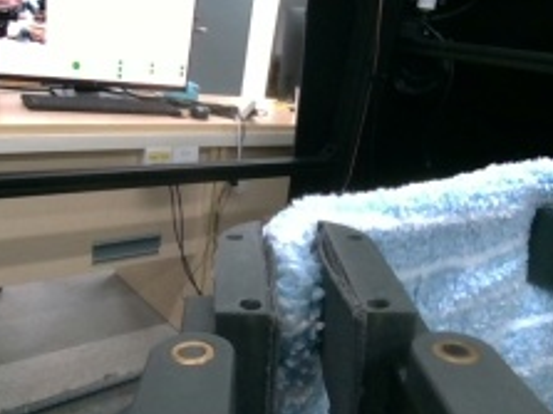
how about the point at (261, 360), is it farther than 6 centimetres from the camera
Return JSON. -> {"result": true}
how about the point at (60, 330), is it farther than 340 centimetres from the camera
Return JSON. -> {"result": false}
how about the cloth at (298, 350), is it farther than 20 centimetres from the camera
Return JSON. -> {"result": false}
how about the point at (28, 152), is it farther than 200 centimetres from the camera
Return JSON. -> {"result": false}
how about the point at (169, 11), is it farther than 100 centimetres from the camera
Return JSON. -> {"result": true}
